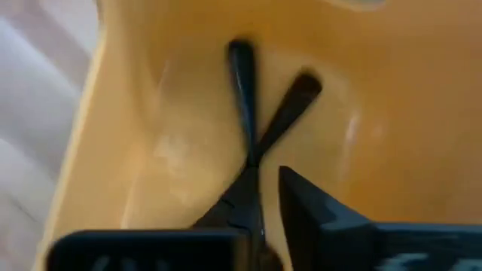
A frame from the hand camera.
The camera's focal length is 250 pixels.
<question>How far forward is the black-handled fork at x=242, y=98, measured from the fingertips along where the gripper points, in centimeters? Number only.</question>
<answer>4.1</answer>
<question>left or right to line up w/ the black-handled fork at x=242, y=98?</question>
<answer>left</answer>
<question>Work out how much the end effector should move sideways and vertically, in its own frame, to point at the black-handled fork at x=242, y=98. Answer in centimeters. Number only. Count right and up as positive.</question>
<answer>-1.2, 2.6</answer>
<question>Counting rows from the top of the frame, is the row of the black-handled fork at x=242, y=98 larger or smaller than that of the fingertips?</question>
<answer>smaller</answer>
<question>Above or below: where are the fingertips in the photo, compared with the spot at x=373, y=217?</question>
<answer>above</answer>
